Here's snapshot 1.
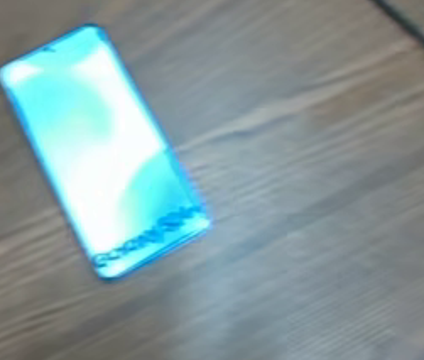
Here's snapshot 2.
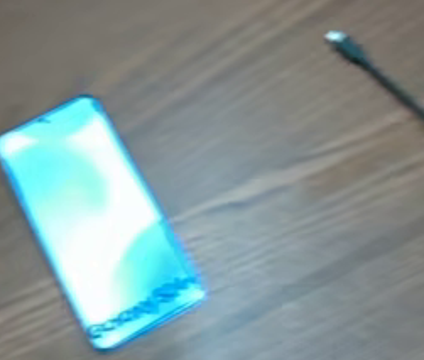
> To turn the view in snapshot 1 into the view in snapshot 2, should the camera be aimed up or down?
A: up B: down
A
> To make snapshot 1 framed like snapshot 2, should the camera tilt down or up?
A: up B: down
A
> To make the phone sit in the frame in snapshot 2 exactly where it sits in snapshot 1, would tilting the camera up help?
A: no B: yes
A
